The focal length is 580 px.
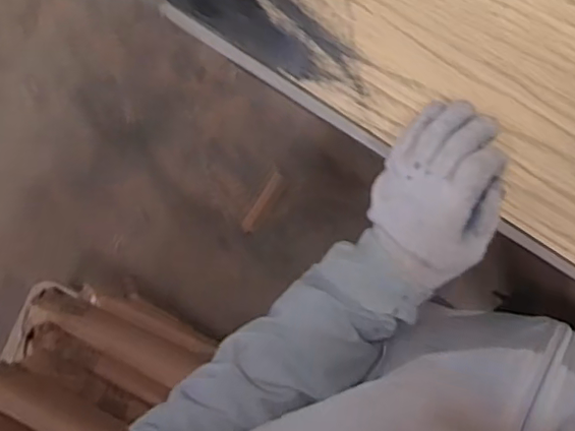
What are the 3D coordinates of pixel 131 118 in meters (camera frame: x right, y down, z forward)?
(-0.405, -0.269, 1.549)

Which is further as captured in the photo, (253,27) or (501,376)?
(253,27)

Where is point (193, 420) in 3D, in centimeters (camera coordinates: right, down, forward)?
(-6.7, 14.8, 48.4)

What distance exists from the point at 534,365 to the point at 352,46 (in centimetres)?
30.2

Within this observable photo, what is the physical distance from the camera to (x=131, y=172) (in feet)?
5.131

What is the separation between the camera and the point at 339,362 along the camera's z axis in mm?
485

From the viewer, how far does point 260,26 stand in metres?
0.531

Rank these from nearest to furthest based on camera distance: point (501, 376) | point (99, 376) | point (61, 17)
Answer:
point (501, 376), point (99, 376), point (61, 17)

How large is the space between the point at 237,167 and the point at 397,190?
1.056m

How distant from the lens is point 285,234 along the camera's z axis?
1487 millimetres

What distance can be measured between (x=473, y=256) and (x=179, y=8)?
35.4cm

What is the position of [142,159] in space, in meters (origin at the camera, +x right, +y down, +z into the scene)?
(-0.373, -0.162, 1.561)

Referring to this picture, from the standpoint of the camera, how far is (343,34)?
0.516 metres

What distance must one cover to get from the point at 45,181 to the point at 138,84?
1.110 ft

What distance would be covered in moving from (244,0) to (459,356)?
0.363m

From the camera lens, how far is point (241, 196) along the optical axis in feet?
4.946

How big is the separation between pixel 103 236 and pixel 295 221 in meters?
0.499

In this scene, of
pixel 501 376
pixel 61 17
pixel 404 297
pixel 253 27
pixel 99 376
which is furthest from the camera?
pixel 61 17

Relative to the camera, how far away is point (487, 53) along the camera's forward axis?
0.491m

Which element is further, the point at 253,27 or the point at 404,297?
the point at 253,27

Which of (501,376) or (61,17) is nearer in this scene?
(501,376)

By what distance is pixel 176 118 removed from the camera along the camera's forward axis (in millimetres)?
1536

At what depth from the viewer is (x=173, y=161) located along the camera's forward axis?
1552 millimetres
